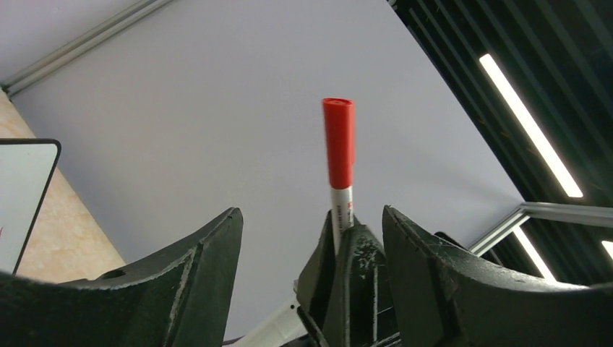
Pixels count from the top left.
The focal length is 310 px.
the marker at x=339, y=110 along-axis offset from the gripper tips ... 1.3 cm.
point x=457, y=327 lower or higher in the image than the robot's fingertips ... Lower.
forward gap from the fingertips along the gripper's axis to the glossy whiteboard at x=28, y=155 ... 15.2 cm.
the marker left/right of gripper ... Right.
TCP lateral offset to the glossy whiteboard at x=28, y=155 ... Left 31.2 cm.
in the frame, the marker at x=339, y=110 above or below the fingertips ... Above.
